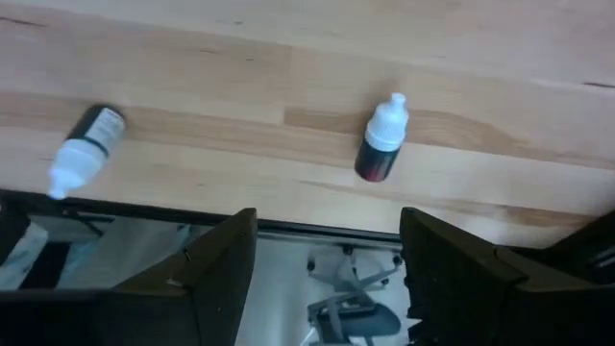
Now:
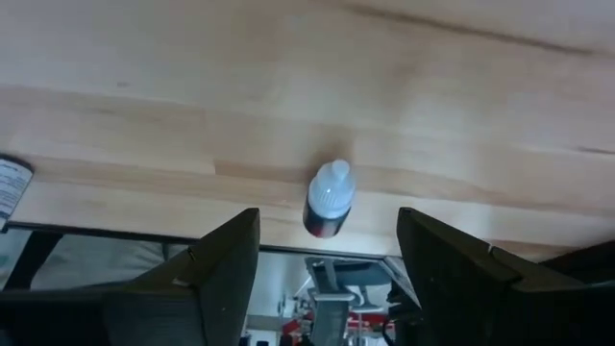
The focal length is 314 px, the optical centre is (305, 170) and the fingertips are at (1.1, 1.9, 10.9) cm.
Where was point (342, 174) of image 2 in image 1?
[400, 106]
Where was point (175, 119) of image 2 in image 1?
[266, 59]
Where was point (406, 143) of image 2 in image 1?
[446, 81]
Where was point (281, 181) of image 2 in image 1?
[337, 131]
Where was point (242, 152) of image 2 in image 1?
[312, 95]
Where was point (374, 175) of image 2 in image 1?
[416, 121]
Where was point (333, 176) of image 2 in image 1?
[391, 106]
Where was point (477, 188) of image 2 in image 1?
[503, 135]
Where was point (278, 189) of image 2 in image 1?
[334, 142]
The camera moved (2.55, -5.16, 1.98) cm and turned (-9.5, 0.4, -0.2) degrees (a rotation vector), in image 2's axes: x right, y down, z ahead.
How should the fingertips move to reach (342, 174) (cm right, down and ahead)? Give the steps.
In image 1: (400, 106)
Lens distortion: small
Corrected for the turn = (400, 106) rotated by (9.5, -0.4, 0.2) degrees = (403, 50)
Parallax in y = 50 - 174 = -124 px
Pixels from centre = 50 - 170 = -120 px
Depth = (focal length · move down - pixels from centre · move ahead) / parallax = (314 · (-5.16) - (-120) · 1.98) / (-124) = (-1620.24 - (-237.6)) / (-124) = -1382.64 / (-124) = 11.2 cm
Right of the camera = (x - centre x) · depth / focal length = (342 - 305) · 11.2 / 314 = 1.3 cm
Down from the camera = (y - centre y) · depth / focal length = (174 - 170) · 11.2 / 314 = 0.1 cm
From the fingertips = (right, down, depth) - fingertips = (1.3, 0.1, 11.2) - (1.1, 1.9, 10.9) = (0.2, -1.8, 0.3) cm
Between the fingers? maybe
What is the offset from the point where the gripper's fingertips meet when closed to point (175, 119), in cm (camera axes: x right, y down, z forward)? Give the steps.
In image 1: (266, 59)
Lens distortion: small
Corrected for the turn = (266, 59) rotated by (9.5, -0.4, 0.2) degrees = (261, -4)
Parallax in y = -4 - 119 = -123 px
Pixels from centre = -4 - 170 = -174 px
Depth = (focal length · move down - pixels from centre · move ahead) / parallax = (314 · (-5.16) - (-174) · 1.98) / (-123) = (-1620.24 - (-344.52)) / (-123) = -1275.72 / (-123) = 10.4 cm
Right of the camera = (x - centre x) · depth / focal length = (175 - 305) · 10.4 / 314 = -4.3 cm
Down from the camera = (y - centre y) · depth / focal length = (119 - 170) · 10.4 / 314 = -1.7 cm
From the fingertips = (right, down, depth) - fingertips = (-4.3, -1.7, 10.4) - (1.1, 1.9, 10.9) = (-5.4, -3.6, -0.5) cm
Between the fingers? no
